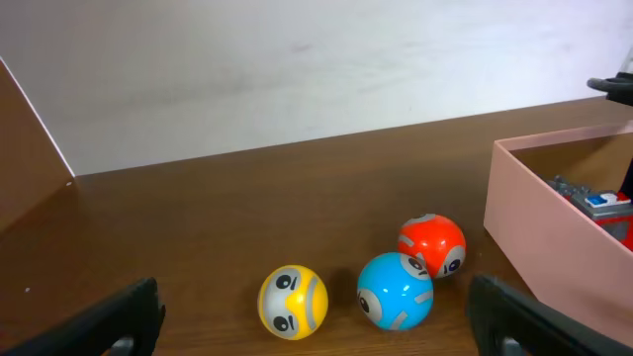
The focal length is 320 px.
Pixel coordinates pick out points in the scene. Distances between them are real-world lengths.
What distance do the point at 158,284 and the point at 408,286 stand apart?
272 millimetres

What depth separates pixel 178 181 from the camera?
572 millimetres

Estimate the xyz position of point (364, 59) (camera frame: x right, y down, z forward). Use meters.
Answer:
(0.081, -0.207, 0.558)

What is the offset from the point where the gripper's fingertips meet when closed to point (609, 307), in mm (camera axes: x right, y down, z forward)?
(177, 44, 97)

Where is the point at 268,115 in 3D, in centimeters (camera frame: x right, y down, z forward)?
(-9.4, -12.2, 61.3)

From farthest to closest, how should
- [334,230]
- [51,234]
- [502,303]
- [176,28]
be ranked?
[176,28] → [51,234] → [334,230] → [502,303]

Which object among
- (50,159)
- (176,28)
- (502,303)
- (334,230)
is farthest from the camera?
(50,159)

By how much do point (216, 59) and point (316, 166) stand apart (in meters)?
0.260

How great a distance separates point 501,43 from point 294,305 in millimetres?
554

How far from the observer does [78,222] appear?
504mm

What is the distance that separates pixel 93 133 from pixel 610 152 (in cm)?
80.5

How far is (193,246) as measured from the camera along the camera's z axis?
40.0cm

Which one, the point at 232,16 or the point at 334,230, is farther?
the point at 232,16

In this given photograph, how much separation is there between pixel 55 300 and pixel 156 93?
0.379 m

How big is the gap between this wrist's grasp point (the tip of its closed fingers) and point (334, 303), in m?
0.214

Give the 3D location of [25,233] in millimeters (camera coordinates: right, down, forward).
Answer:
(-462, 87, 502)

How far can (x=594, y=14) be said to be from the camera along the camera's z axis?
0.517m

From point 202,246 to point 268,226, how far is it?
0.084 meters

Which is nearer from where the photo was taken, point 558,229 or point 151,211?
point 558,229

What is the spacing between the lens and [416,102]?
1.959 ft

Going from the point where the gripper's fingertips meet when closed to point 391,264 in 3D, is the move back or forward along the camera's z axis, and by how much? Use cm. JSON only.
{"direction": "forward", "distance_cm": 15.1}

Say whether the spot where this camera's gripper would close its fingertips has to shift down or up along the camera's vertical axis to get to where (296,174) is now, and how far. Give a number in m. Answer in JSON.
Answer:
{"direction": "up", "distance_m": 0.041}

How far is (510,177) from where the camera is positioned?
0.923ft

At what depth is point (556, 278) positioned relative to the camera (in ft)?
0.782

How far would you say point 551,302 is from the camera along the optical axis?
24.8 centimetres

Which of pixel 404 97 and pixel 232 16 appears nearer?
pixel 232 16

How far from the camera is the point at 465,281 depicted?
290mm
